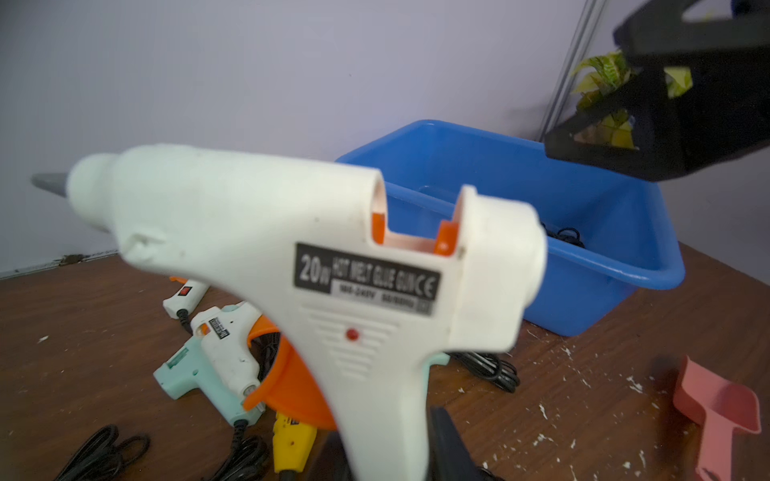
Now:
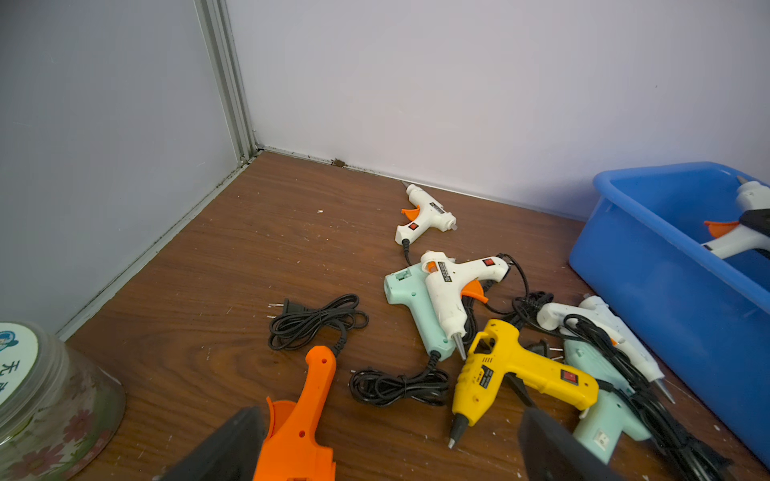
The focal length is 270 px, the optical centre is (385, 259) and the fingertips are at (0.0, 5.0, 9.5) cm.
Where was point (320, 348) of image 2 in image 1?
out of view
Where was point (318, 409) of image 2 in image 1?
out of view
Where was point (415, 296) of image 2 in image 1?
[197, 373]
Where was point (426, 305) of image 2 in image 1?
[212, 376]
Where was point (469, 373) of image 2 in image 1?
[278, 420]
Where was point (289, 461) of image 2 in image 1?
out of view
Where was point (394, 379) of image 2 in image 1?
out of view
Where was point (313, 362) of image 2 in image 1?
out of view
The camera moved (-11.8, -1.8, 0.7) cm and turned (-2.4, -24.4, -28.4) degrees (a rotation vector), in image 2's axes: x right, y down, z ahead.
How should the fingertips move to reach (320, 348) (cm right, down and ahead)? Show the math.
Same point in image 1: out of view, so can't triangulate
Estimated depth ~ 25.5 cm
Right of the camera ~ -6.1 cm
Down from the camera ~ 7.8 cm
Offset = (right, down, depth) - fingertips = (-6.1, 7.8, 25.5) - (0.0, 5.0, 9.5) = (-6.1, 2.8, 16.0) cm
If I closed now, would that point be between the fingertips? no
